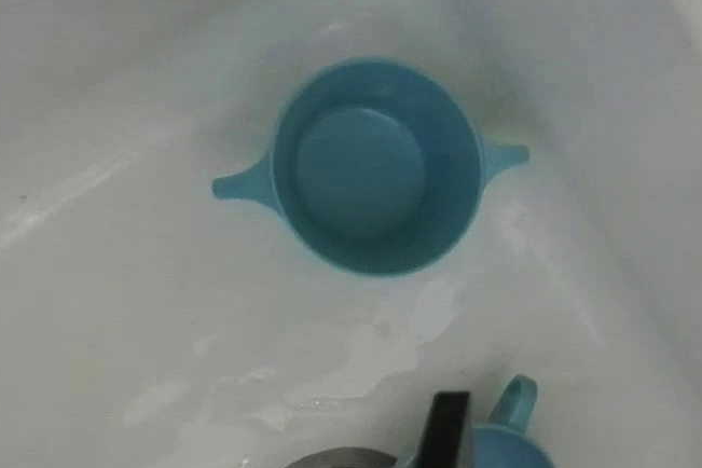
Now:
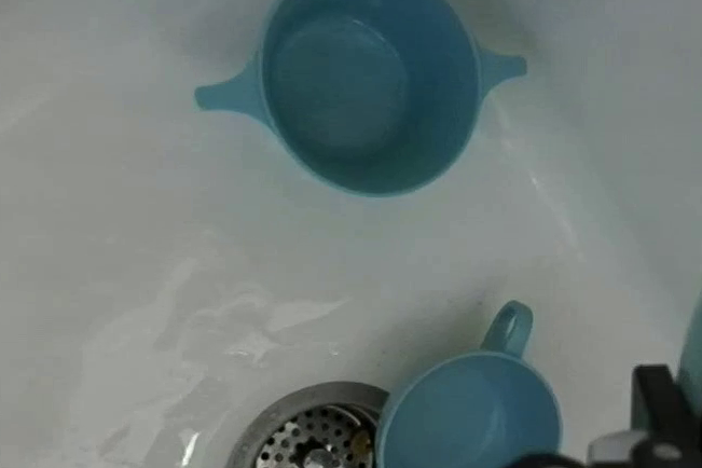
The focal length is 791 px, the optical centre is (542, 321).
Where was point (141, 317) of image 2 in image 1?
[167, 383]
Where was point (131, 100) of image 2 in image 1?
[166, 188]
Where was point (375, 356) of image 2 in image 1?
[386, 424]
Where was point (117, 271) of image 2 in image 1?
[147, 340]
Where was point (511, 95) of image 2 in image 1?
[522, 179]
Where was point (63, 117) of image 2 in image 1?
[105, 203]
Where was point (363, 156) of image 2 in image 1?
[378, 237]
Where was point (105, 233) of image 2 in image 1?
[138, 306]
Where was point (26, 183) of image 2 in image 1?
[70, 262]
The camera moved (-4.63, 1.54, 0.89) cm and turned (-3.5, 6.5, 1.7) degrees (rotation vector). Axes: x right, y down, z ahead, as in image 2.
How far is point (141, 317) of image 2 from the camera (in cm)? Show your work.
Same point in image 1: (167, 383)
Lens distortion: small
With the camera's turn undone = (167, 383) rotated by (3.5, -6.5, -1.7) degrees = (53, 350)
Parallax in x = 53 - 141 = -88 px
Pixels from centre = 53 - 542 = -489 px
Depth = (focal length * move right - pixels from centre * move ahead) / parallax = (791 * (-4.63) - (-489) * 0.89) / (-88) = (-3662.33 - (-435.21)) / (-88) = -3227.12 / (-88) = 36.7 cm
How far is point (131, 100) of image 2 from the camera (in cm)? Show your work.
Same point in image 1: (166, 188)
Lens distortion: small
With the camera's turn undone = (166, 188) rotated by (3.5, -6.5, -1.7) degrees = (39, 141)
Parallax in x = 39 - 131 = -92 px
Pixels from centre = 39 - 542 = -503 px
Depth = (focal length * move right - pixels from centre * move ahead) / parallax = (791 * (-4.63) - (-503) * 0.89) / (-92) = (-3662.33 - (-447.67)) / (-92) = -3214.66 / (-92) = 34.9 cm
